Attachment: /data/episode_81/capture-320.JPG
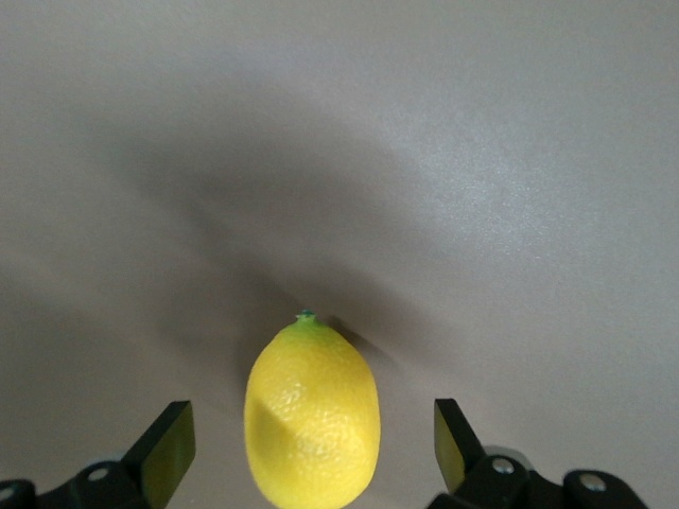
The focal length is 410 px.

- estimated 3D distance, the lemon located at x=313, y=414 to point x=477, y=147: 0.14 metres.
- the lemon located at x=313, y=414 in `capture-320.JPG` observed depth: 0.16 metres.
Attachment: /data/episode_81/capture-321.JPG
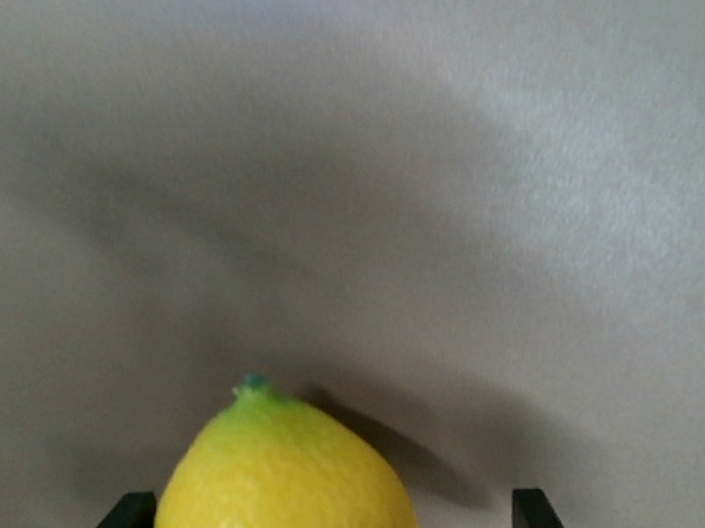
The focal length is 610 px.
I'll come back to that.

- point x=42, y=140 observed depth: 0.15 metres.
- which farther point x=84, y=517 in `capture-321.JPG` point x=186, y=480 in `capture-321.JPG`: Point x=84, y=517 in `capture-321.JPG`.
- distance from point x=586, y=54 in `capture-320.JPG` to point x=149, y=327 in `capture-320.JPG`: 0.25 metres.
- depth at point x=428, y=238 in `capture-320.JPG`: 0.20 metres.
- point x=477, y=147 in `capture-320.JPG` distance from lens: 0.19 metres.
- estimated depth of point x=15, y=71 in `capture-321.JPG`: 0.15 metres.
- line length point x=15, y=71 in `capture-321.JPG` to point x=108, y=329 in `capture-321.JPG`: 0.07 metres.
